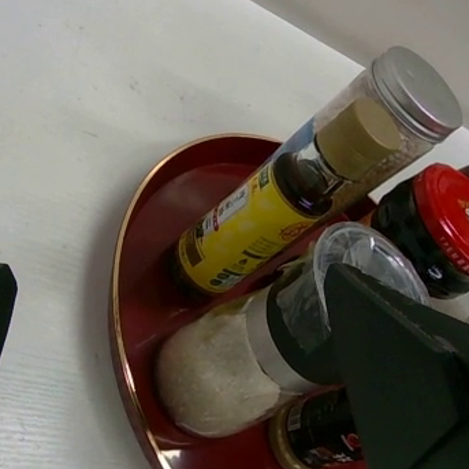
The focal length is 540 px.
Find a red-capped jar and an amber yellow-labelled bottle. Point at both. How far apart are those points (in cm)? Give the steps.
Red-capped jar: at (438, 216), depth: about 25.4 cm
Amber yellow-labelled bottle: at (283, 198), depth: about 24.9 cm
Difference in the image plane: about 7.5 cm
Depth difference = 25.4 - 24.9 = 0.5 cm
Total distance = sqrt(difference in the image plane^2 + depth difference^2) = sqrt(7.5^2 + 0.5^2) = 7.5 cm
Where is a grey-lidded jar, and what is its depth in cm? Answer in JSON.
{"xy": [399, 79], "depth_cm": 27.4}
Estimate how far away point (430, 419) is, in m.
0.086
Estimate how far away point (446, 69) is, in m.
0.675
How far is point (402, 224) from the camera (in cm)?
26.8
